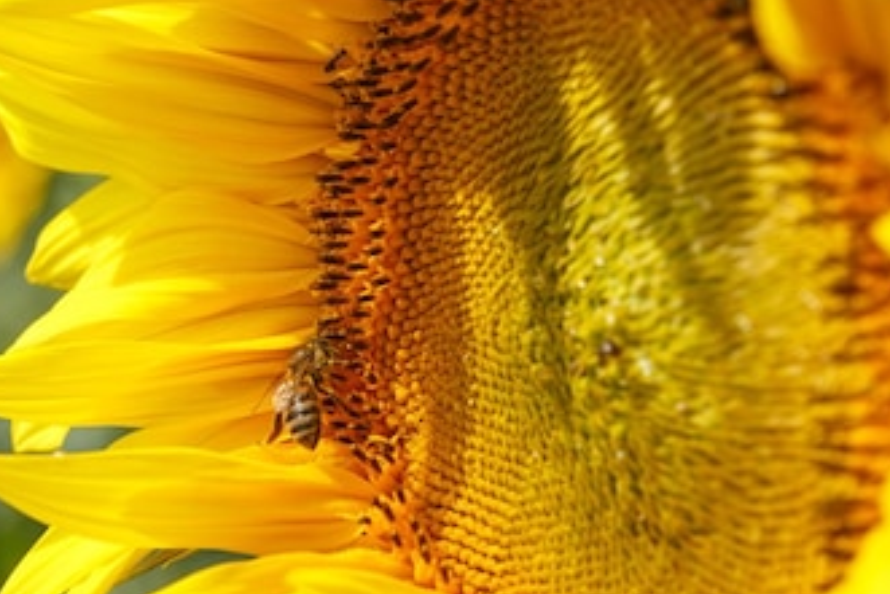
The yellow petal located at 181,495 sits 381 mm from the camera.
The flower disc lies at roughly 348 mm from the camera.
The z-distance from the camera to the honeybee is 398 mm.
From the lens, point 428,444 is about 386 mm away.
